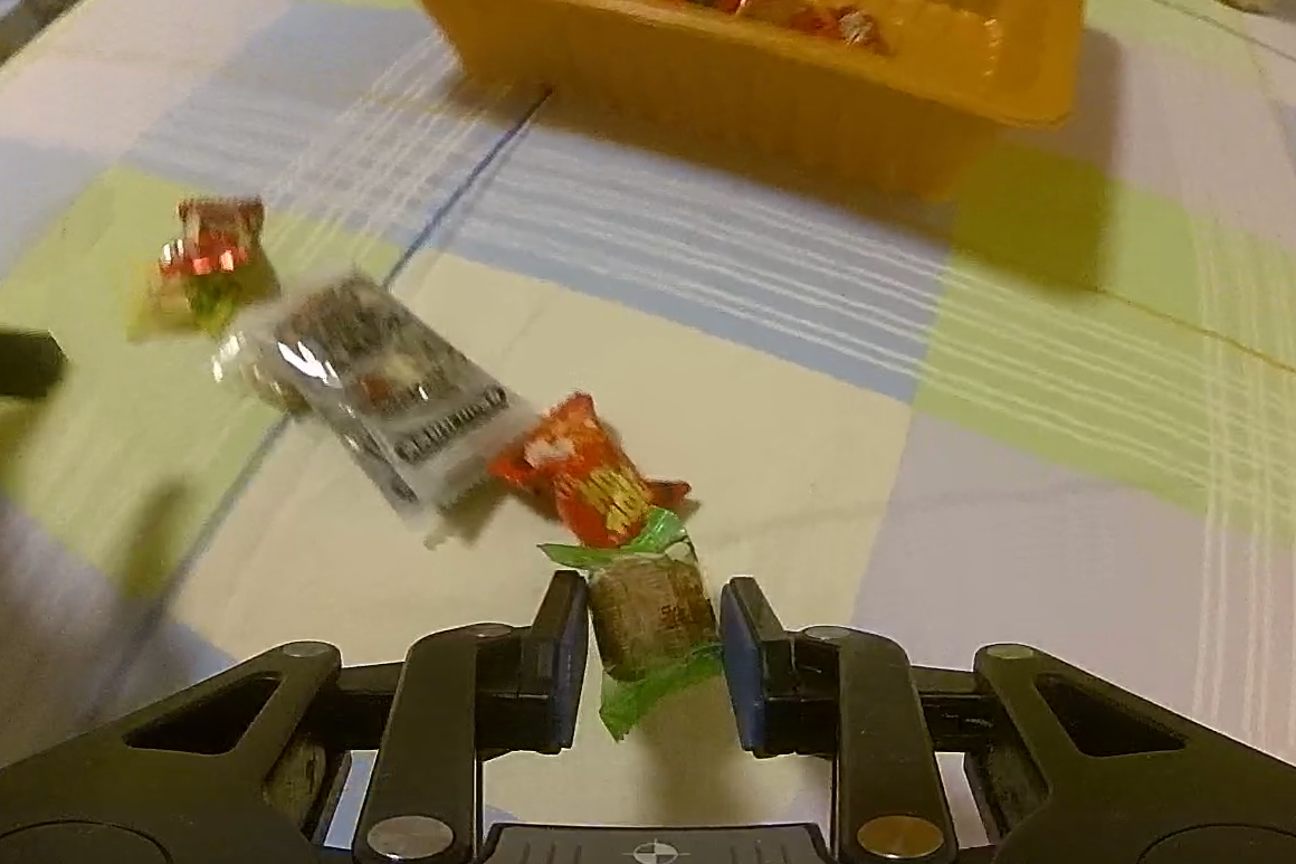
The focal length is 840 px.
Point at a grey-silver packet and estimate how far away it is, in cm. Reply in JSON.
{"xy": [389, 372], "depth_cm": 21.2}
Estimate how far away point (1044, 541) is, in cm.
20.5
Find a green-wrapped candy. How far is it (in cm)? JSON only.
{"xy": [651, 613], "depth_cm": 13.4}
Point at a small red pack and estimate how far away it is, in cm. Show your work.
Position in the image: (590, 478)
Endpoints: (555, 518), (621, 445)
Size in pixels = √((621 − 555)² + (518 − 445)²) = 98 px
True size ≈ 2.4 cm
Depth = focal length × true size ÷ size in pixels = 840 × 2.4 ÷ 98 = 20.6 cm
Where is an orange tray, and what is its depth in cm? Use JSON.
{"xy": [735, 104], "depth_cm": 27.9}
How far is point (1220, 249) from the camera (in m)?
0.27
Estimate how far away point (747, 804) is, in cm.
16.8
